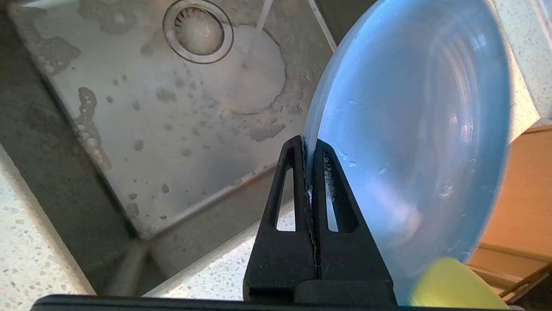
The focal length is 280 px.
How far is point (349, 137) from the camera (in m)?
0.16
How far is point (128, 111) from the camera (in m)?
0.41
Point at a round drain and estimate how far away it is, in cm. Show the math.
Pixel: (198, 30)
Endpoints: (164, 31), (233, 31)
Size in the image = 233 − 164 = 69 px
Real size ≈ 11.4 cm
Depth = focal length × real size ÷ size in the image = 280 × 11.4 ÷ 69 = 46.3 cm
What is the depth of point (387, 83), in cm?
16.3
